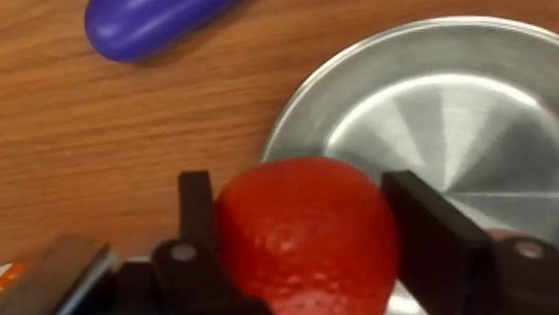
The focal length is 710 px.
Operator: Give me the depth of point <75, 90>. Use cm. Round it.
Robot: 29 cm
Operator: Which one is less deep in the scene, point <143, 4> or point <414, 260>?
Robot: Point <414, 260>
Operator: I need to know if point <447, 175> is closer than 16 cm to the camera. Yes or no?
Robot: No
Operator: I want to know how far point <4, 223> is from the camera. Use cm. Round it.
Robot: 31 cm
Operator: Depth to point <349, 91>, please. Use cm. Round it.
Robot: 26 cm
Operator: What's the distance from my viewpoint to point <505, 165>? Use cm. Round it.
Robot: 27 cm
